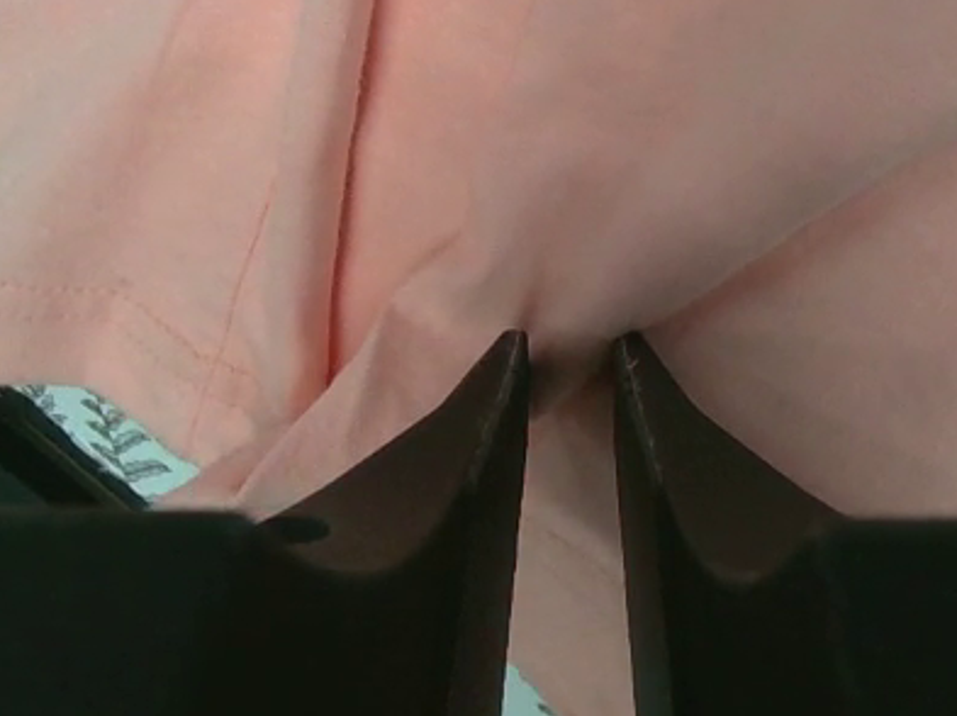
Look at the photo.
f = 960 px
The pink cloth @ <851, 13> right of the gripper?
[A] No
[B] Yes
B
